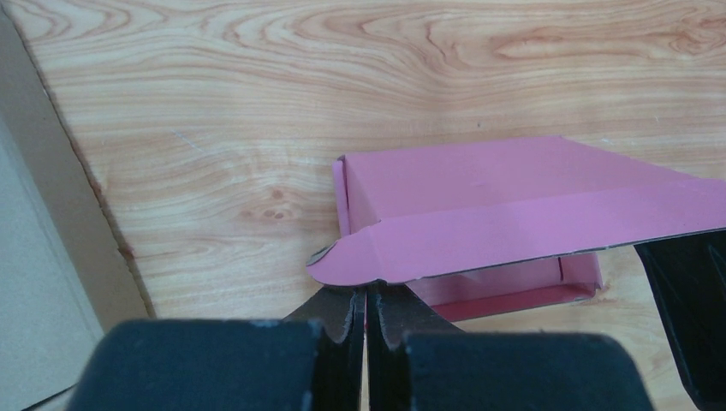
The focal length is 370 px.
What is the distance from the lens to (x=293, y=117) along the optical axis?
0.20m

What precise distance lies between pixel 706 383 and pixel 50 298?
0.24m

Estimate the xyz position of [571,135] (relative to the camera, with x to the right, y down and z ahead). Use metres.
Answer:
(0.125, -0.045, 0.227)

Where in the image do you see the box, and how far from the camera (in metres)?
[479, 214], 0.108 metres

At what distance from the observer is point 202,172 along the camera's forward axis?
0.19 metres

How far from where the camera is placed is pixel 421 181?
0.14m

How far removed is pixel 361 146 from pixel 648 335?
0.672ft

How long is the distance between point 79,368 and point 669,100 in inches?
13.93

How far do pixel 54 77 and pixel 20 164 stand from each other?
0.207 ft

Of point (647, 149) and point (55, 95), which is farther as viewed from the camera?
point (647, 149)

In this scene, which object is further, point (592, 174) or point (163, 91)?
point (163, 91)

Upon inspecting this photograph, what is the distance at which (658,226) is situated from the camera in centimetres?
10.7

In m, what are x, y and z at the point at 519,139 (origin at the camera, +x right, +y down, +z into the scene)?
(0.086, -0.040, 0.212)

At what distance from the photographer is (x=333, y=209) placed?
201 mm

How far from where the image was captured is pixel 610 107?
233mm

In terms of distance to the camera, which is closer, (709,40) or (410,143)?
(410,143)

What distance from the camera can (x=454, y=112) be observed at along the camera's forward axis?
0.714 ft

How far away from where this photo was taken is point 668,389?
21.7 cm
